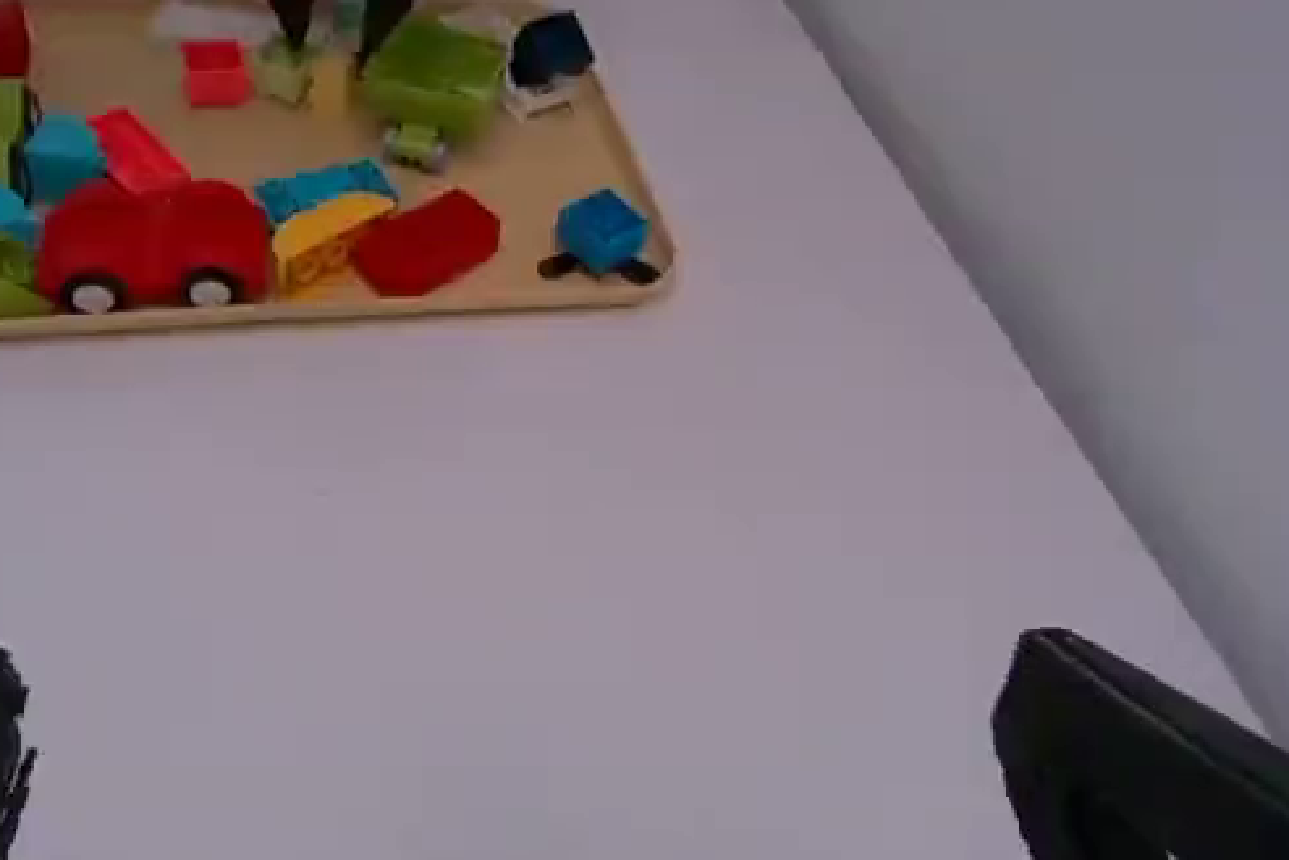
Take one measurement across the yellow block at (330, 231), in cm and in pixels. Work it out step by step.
True span: about 2.8 cm
Opposite edges: (318, 206), (345, 263)
Span in pixels = sqrt((345 - 318)^2 + (263 - 206)^2) = 63 px
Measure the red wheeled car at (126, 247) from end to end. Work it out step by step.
True span: about 9.4 cm
Opposite edges: (40, 247), (268, 247)
Span in pixels = 268 - 40 = 228 px
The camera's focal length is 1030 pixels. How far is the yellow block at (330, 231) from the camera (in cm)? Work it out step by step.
Distance from the camera = focal length * true span / span in pixels = 1030 * 2.8 / 63 = 45.8 cm
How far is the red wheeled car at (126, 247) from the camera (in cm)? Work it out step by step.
Distance from the camera = focal length * true span / span in pixels = 1030 * 9.4 / 228 = 42.5 cm
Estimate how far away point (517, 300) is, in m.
0.479
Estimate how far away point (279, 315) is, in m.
0.451
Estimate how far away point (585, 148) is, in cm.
57.6
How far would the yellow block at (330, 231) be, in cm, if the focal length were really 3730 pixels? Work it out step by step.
Distance from the camera = focal length * true span / span in pixels = 3730 * 2.8 / 63 = 165.8 cm
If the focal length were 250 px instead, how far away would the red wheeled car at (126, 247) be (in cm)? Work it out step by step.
Distance from the camera = focal length * true span / span in pixels = 250 * 9.4 / 228 = 10.3 cm
